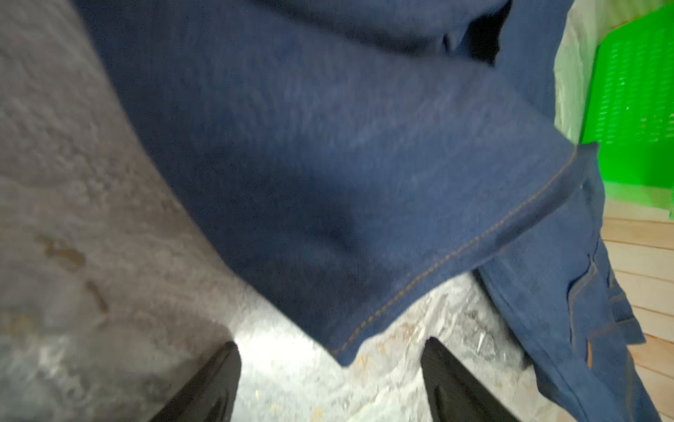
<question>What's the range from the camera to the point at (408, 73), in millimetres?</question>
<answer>78 mm</answer>
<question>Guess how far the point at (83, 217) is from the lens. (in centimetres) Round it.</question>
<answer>7 cm</answer>
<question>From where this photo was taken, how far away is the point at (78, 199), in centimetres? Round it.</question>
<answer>7 cm</answer>
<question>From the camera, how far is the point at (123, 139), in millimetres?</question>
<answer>71 mm</answer>
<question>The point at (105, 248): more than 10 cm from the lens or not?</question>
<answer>no</answer>
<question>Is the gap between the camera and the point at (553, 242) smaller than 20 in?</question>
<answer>yes</answer>
